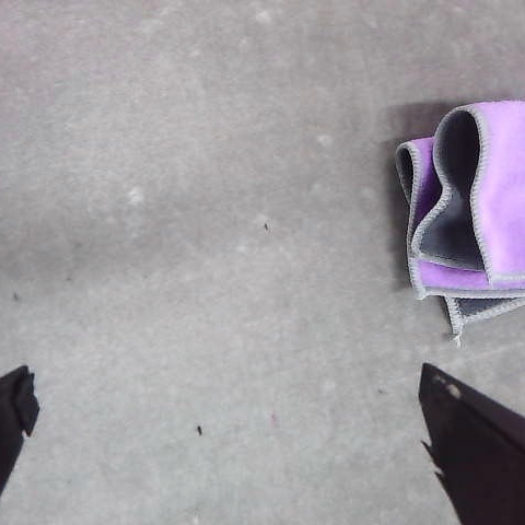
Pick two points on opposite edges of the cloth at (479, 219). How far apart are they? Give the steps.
Real size ≈ 13.1 cm
Endpoints: (479, 103), (479, 318)
Size in pixels = 318 - 103 = 215 px
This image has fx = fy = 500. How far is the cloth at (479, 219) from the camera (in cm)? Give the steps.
Depth = focal length * real size / size in pixels = 500 * 13.1 / 215 = 30.5 cm
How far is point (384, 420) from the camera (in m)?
0.303
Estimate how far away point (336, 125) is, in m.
0.325
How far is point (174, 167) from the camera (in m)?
0.299
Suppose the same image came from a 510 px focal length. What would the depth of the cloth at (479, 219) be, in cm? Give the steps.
Depth = focal length * real size / size in pixels = 510 * 13.1 / 215 = 31.1 cm
